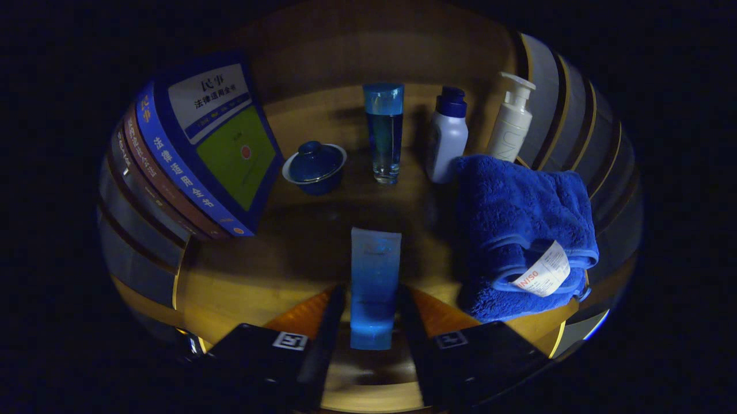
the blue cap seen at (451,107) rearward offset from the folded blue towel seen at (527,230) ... 4.2 cm
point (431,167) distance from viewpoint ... 20.3 cm
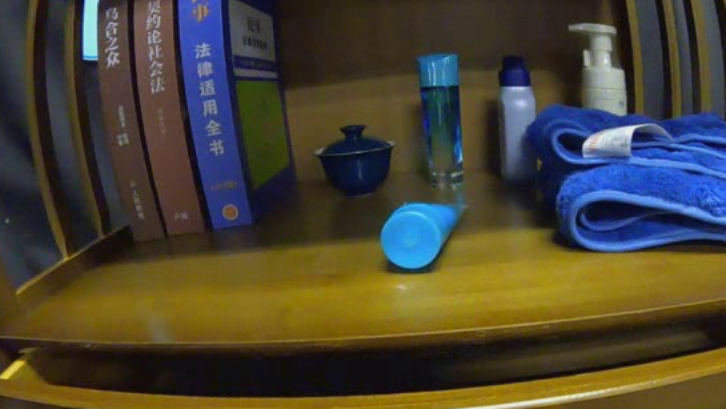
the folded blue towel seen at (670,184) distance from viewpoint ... 18.2 cm
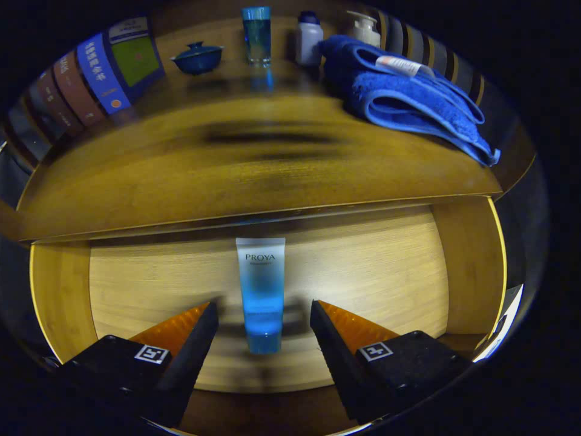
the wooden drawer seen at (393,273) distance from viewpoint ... 17.7 cm
